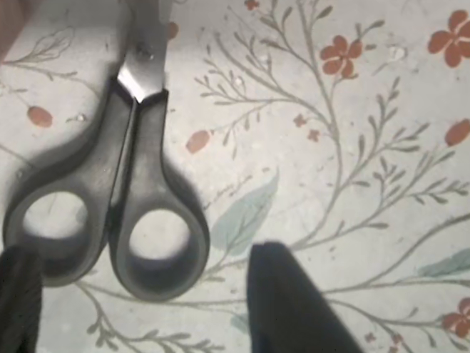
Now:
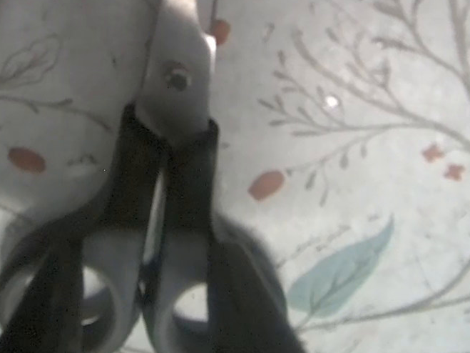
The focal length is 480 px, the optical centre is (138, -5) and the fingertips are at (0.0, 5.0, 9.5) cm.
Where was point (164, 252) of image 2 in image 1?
[127, 189]
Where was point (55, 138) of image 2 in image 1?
[61, 100]
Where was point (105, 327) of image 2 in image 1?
[77, 258]
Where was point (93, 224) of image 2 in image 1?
[79, 162]
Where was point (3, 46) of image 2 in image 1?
[36, 32]
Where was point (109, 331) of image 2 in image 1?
[80, 258]
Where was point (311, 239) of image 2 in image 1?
[226, 186]
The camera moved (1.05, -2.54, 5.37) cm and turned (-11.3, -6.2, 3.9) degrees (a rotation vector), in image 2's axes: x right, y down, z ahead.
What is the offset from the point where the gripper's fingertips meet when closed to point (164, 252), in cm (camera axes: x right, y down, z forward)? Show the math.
In image 1: (127, 189)
Lens distortion: small
With the camera's turn undone = (127, 189) rotated by (11.3, 6.2, -3.9) degrees = (188, 85)
Disparity in y = 85 - 252 = -167 px
Pixels from centre = 85 - (-5) = 90 px
Depth = (focal length * move down - pixels from centre * move ahead) / disparity = (480 * (-2.54) - 90 * 5.37) / (-167) = (-1219.2 - 483.3) / (-167) = -1702.5 / (-167) = 10.2 cm
Right of the camera: about 0.6 cm
Down from the camera: about 5.1 cm
From the fingertips = (right, down, depth) - fingertips = (0.6, 5.1, 10.2) - (0.0, 5.0, 9.5) = (0.6, 0.1, 0.7) cm
Is that point where the fingertips would close? maybe
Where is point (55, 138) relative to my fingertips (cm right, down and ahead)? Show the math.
In image 1: (61, 100)
Lens distortion: small
With the camera's turn undone = (61, 100) rotated by (11.3, 6.2, -3.9) degrees = (119, 6)
Disparity in y = 6 - 138 = -132 px
Pixels from centre = 6 - (-5) = 11 px
Depth = (focal length * move down - pixels from centre * move ahead) / disparity = (480 * (-2.54) - 11 * 5.37) / (-132) = (-1219.2 - 59.07) / (-132) = -1278.27 / (-132) = 9.7 cm
Right of the camera: about -1.7 cm
Down from the camera: about 2.7 cm
From the fingertips = (right, down, depth) - fingertips = (-1.7, 2.7, 9.7) - (0.0, 5.0, 9.5) = (-1.7, -2.3, 0.2) cm
Is that point where the fingertips would close? no
